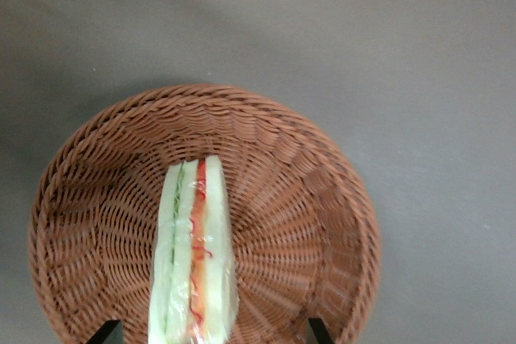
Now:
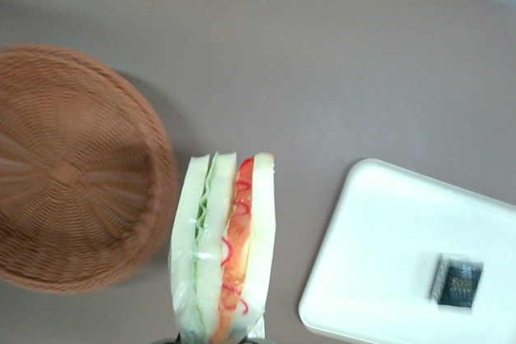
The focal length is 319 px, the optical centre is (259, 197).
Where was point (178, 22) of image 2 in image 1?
[422, 101]
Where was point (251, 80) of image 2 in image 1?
[482, 200]
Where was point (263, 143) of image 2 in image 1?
[463, 279]
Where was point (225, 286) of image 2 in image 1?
moved
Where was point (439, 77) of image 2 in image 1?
out of view
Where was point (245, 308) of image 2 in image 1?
moved
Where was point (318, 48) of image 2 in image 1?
out of view
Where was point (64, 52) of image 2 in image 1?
[295, 116]
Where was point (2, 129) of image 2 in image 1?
[148, 171]
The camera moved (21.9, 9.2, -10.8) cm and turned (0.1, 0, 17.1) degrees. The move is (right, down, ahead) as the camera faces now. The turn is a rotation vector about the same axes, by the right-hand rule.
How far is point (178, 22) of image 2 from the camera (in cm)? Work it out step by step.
Match in image 1: (422, 101)
Lens distortion: small
Corrected for the turn = (422, 101) rotated by (-0.1, 0, -17.1) degrees = (387, 58)
Parallax in x = 387 - 178 = 209 px
Pixels from centre = 387 - 259 = 128 px
Depth = (focal length * move right - pixels from centre * move ahead) / parallax = (319 * 21.9 - 128 * (-10.8)) / 209 = (6986.1 - (-1382.4)) / 209 = 8368.5 / 209 = 40.0 cm
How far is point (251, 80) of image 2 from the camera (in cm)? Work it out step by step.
Match in image 1: (482, 200)
Lens distortion: small
Corrected for the turn = (482, 200) rotated by (-0.1, 0, -17.1) degrees = (473, 135)
Parallax in x = 473 - 251 = 222 px
Pixels from centre = 473 - 259 = 214 px
Depth = (focal length * move right - pixels from centre * move ahead) / parallax = (319 * 21.9 - 214 * (-10.8)) / 222 = (6986.1 - (-2311.2)) / 222 = 9297.3 / 222 = 41.9 cm
